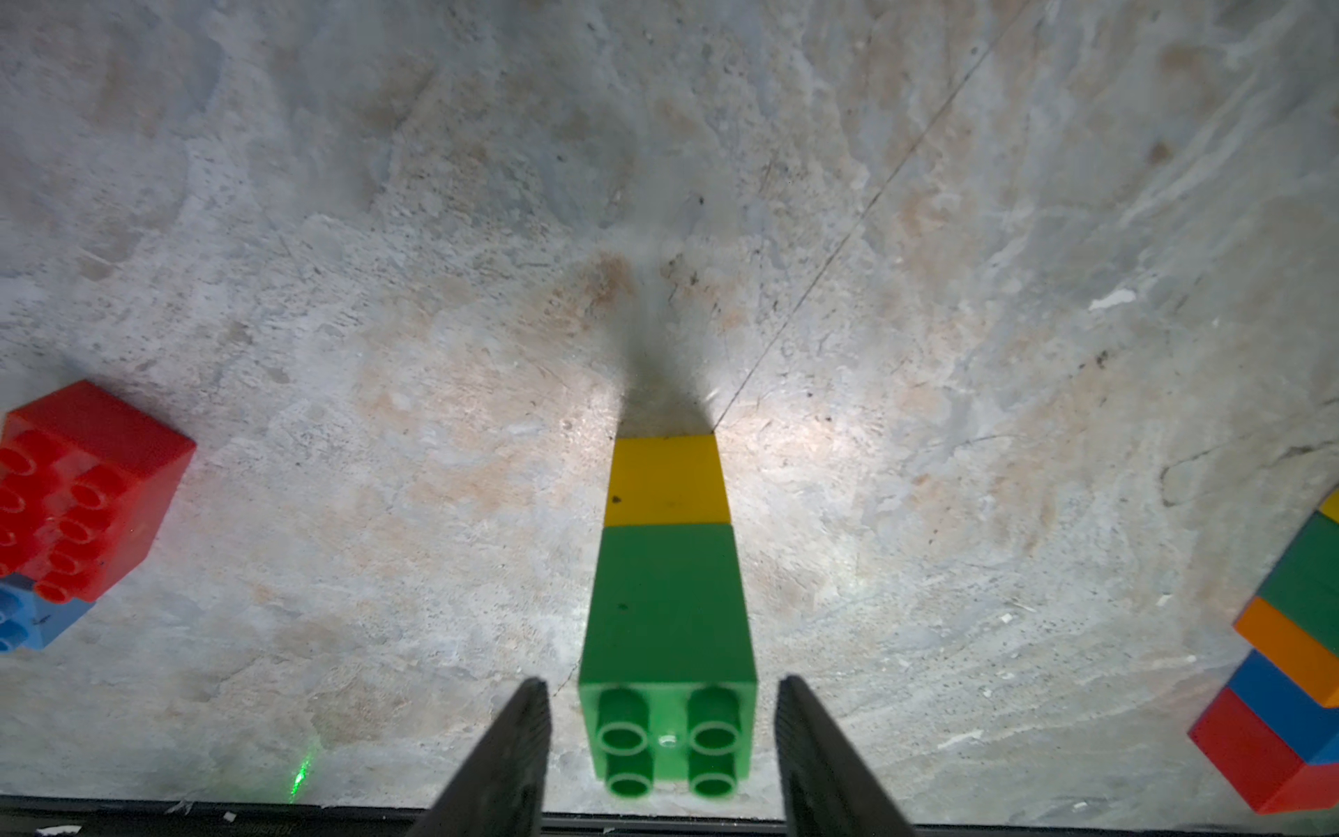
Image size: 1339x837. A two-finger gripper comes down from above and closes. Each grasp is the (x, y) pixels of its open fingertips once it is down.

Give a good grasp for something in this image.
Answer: [[554, 612], [783, 608]]

